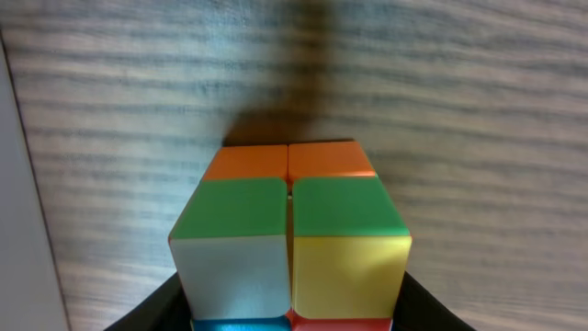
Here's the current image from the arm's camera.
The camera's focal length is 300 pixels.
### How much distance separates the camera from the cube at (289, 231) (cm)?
Approximately 6.7 cm

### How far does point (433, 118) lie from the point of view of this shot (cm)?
Approximately 10.4 cm

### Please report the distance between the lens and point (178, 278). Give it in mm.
Approximately 73 mm

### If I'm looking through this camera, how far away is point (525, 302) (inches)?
Approximately 5.8 in

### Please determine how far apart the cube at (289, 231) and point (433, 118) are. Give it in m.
Approximately 0.069 m

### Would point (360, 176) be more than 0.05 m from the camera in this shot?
Yes

